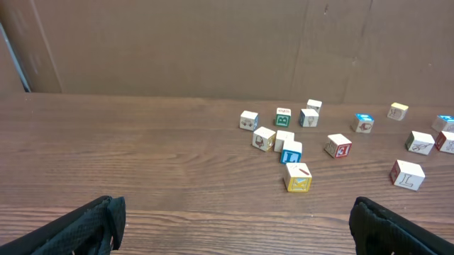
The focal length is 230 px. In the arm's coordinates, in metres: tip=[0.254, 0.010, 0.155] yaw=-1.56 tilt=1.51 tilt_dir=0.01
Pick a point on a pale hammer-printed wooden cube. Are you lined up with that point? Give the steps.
Pale hammer-printed wooden cube: at (407, 176)
Spot straight below the gripper: below the picture
Offset right in the picture ≈ 0.274 m
Offset up in the picture ≈ 0.193 m
Picture right, in the arm's axes = (cos(yaw), sin(yaw)) = (cos(-1.56), sin(-1.56)) = (0.011, -1.000)
Picture up, in the arm's axes = (-sin(yaw), cos(yaw)) = (1.000, 0.011)
Move = offset right · picture right + offset up · picture up = 0.274 · (0.011, -1.000) + 0.193 · (1.000, 0.011) = (0.196, -0.272) m
New position = tip + move = (0.254, 0.010) + (0.196, -0.272) = (0.450, -0.262) m
Length of the move = √(0.196² + (-0.272)²) = 0.335 m
Lined up (within 0.02 m)? 0.335 ≥ 0.02, so no
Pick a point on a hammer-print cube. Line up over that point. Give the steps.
Hammer-print cube: at (264, 137)
Spot straight below the gripper: below the picture
Offset right in the picture ≈ 0.071 m
Offset up in the picture ≈ 0.279 m
Picture right, in the arm's axes = (cos(yaw), sin(yaw)) = (cos(-1.56), sin(-1.56)) = (0.011, -1.000)
Picture up, in the arm's axes = (-sin(yaw), cos(yaw)) = (1.000, 0.011)
Move = offset right · picture right + offset up · picture up = 0.071 · (0.011, -1.000) + 0.279 · (1.000, 0.011) = (0.280, -0.068) m
New position = tip + move = (0.254, 0.010) + (0.280, -0.068) = (0.534, -0.058) m
Length of the move = √(0.280² + (-0.068)²) = 0.288 m
Lined up before the move (within 0.02 m)? 0.288 ≥ 0.02, so no
